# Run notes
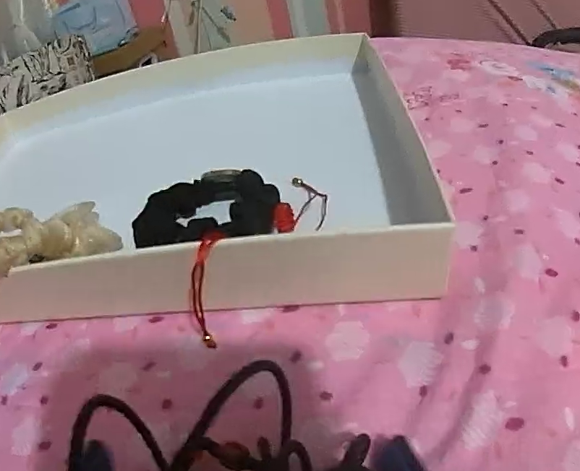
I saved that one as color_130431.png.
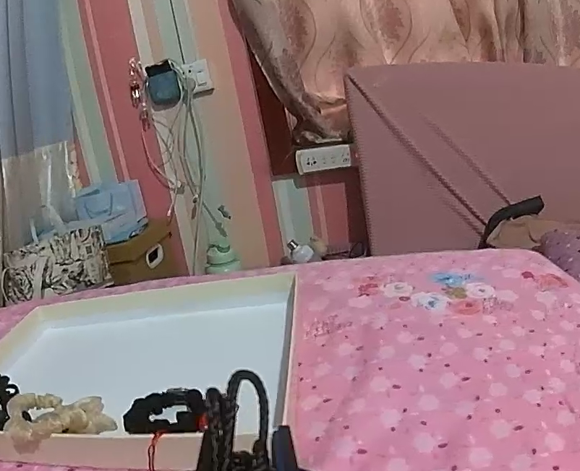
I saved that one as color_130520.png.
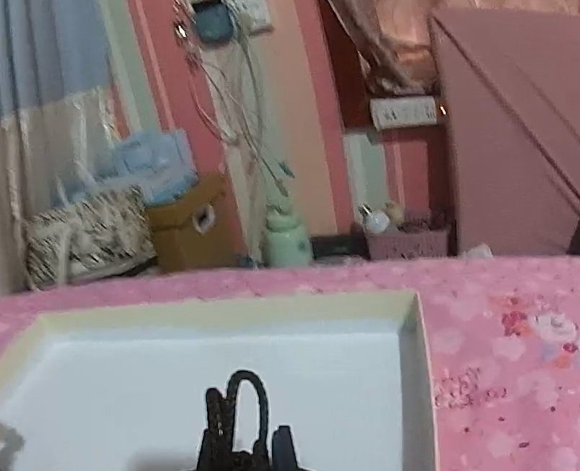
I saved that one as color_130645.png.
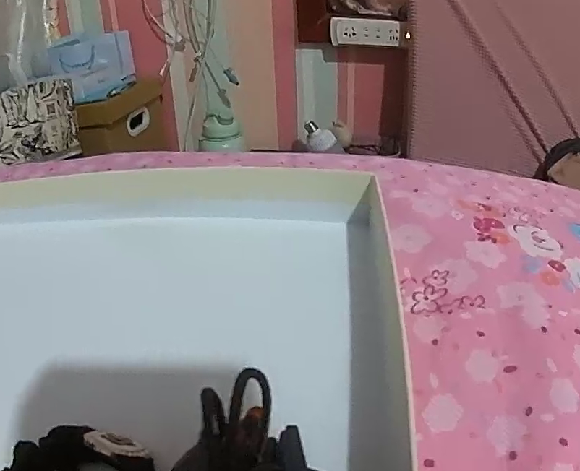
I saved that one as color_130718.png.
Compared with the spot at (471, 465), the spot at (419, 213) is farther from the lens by 14 centimeters.
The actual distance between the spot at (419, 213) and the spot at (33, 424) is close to 23 centimeters.
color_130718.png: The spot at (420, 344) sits 18 centimeters from the camera.
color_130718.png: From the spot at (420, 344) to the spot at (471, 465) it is 6 centimeters.
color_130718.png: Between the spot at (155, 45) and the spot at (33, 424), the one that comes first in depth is the spot at (33, 424).
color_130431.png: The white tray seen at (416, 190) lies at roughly 18 centimeters from the camera.
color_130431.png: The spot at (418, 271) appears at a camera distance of 14 centimeters.
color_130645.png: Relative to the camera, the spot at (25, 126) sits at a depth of 74 centimeters.
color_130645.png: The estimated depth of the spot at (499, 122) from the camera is 82 centimeters.
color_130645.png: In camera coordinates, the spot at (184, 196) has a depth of 92 centimeters.
